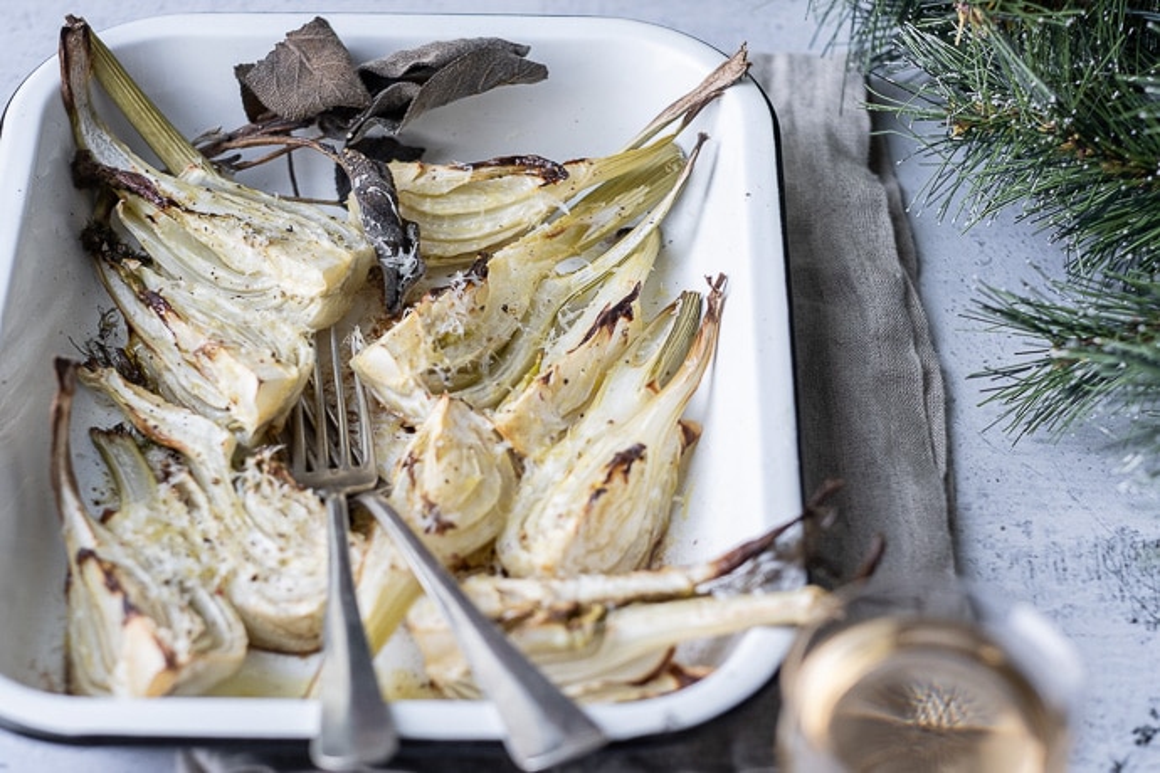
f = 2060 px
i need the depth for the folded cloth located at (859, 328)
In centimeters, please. 89.3 cm.
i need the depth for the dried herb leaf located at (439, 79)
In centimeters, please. 88.6 cm.
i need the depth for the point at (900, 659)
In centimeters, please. 66.0 cm.
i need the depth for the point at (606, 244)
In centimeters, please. 90.0 cm.
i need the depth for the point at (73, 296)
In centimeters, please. 85.3 cm.
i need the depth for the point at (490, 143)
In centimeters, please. 93.2 cm.
